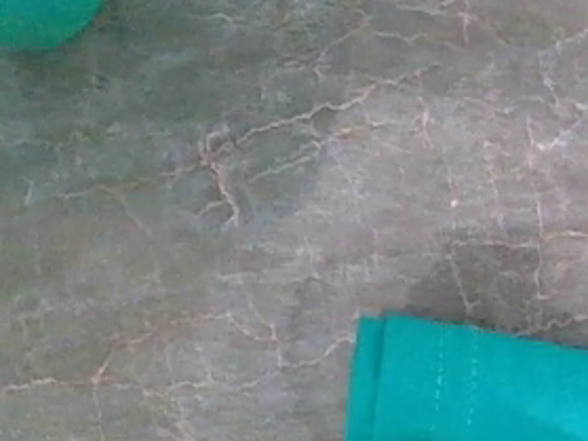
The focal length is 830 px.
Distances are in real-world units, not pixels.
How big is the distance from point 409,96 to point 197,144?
0.162 ft

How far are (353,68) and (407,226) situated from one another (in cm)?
3.8

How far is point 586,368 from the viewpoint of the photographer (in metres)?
0.164

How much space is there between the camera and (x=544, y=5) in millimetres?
180

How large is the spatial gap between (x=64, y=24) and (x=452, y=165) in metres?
0.087

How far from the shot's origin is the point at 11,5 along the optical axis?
156 millimetres

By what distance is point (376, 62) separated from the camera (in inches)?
7.36

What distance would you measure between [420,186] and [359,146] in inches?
0.65

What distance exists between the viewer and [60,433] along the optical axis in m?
0.197

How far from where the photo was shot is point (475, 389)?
16.7 cm

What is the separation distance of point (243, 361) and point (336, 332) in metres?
0.022

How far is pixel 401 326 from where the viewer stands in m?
0.174

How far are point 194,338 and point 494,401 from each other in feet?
0.227

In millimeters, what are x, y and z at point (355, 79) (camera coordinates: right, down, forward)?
(14, -31, 188)

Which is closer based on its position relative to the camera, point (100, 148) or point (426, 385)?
point (426, 385)

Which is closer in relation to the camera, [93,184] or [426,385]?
[426,385]

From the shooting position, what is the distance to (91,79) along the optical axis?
201mm

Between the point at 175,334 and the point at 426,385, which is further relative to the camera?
the point at 175,334

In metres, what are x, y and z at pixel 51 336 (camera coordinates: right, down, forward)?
(-0.055, 0.027, 0.199)

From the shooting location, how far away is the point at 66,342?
0.651 ft

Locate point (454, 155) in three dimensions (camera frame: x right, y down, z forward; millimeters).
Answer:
(36, -14, 182)
